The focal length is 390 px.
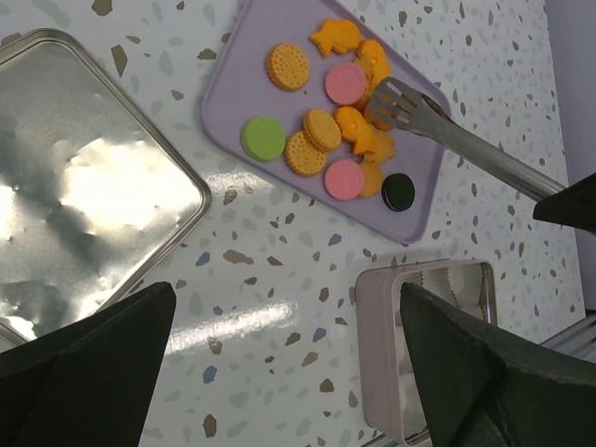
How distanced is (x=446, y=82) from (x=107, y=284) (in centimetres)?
50.0

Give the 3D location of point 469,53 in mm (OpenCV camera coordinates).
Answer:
(260, -257, 582)

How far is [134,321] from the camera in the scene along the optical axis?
0.374ft

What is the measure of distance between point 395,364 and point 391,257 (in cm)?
13.1

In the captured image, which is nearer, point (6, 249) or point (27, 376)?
point (27, 376)

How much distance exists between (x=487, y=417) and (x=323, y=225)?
0.350 metres

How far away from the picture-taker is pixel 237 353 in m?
0.367

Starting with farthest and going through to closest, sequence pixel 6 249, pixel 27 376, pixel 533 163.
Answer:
pixel 533 163, pixel 6 249, pixel 27 376

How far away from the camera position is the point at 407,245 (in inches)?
19.26

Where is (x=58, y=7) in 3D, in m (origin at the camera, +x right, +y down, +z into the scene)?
(-0.188, -0.170, 0.309)

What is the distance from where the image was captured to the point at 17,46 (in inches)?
11.48

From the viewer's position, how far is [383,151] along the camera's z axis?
445 millimetres

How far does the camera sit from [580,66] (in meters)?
0.702

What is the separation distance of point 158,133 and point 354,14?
11.30 inches

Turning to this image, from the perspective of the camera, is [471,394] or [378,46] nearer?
[471,394]

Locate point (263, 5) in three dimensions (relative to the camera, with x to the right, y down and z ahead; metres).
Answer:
(-0.035, -0.225, 0.402)

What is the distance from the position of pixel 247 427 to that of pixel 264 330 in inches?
3.54

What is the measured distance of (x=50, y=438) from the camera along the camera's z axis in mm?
77

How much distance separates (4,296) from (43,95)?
151 mm

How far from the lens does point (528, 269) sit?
2.065 feet

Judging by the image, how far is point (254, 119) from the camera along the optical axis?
379mm

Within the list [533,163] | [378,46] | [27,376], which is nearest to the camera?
[27,376]

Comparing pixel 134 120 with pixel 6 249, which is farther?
pixel 134 120
